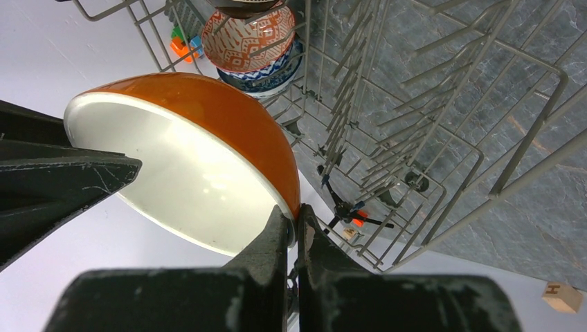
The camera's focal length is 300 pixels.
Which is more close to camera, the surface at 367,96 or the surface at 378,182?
Pretty sure it's the surface at 367,96.
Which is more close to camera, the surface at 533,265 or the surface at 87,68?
Pretty sure it's the surface at 533,265.
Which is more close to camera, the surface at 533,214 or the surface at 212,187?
Pretty sure it's the surface at 212,187.
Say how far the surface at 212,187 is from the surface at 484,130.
Close to 30.5 centimeters.
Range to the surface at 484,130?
Its depth is about 33.3 centimeters.
